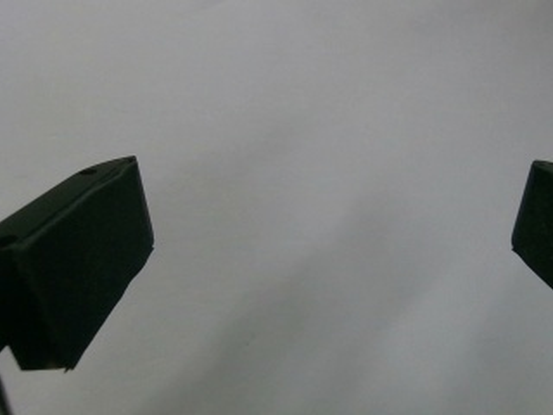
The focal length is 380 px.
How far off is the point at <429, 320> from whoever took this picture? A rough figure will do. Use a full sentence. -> From the lens, the point at <429, 320> is about 15 centimetres away.
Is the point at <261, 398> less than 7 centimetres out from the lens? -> no
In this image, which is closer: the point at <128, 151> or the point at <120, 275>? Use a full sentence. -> Of the point at <128, 151> and the point at <120, 275>, the one in front from the camera's view is the point at <120, 275>.
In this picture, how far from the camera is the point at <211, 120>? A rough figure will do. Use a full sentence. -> Along the camera's viewing axis, the point at <211, 120> is 20 centimetres out.
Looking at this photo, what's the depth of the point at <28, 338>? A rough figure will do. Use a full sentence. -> The point at <28, 338> sits 6 centimetres from the camera.
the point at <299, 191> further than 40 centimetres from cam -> no
